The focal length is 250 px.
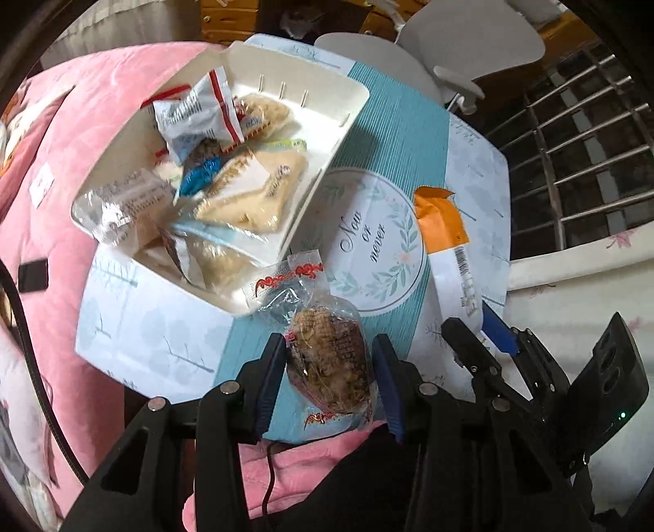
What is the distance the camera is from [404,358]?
1.048ft

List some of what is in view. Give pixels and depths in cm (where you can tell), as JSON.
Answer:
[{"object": "white-and-red pouch", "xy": [200, 111], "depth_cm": 19.6}, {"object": "table", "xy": [470, 172], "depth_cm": 40.3}, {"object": "blue-foil sweet", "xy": [200, 176], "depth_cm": 22.2}, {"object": "pink blanket", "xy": [82, 107]}, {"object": "round printed emblem", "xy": [380, 242], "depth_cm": 32.8}, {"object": "clear-wrapped brown cake", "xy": [327, 364]}]

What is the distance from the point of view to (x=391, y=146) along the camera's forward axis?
356 mm

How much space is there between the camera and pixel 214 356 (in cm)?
25.9

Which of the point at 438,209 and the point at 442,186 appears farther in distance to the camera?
the point at 442,186

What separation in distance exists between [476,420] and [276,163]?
0.26 metres

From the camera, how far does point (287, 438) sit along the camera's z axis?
0.27 m

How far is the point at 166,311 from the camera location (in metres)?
0.25

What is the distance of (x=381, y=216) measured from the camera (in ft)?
1.09

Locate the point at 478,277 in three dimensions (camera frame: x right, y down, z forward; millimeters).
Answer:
(263, 0, 374)

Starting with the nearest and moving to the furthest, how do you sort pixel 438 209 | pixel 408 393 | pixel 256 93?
pixel 408 393 → pixel 438 209 → pixel 256 93

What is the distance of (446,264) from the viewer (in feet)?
0.53

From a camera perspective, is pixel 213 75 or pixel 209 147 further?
pixel 209 147

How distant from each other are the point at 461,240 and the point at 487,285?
11.36 inches

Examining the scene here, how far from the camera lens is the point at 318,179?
0.718ft

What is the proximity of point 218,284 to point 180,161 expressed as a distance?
158mm

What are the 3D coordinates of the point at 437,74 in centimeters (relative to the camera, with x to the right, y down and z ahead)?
(26.8, -48.2, 40.5)

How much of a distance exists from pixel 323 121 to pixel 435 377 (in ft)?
1.37
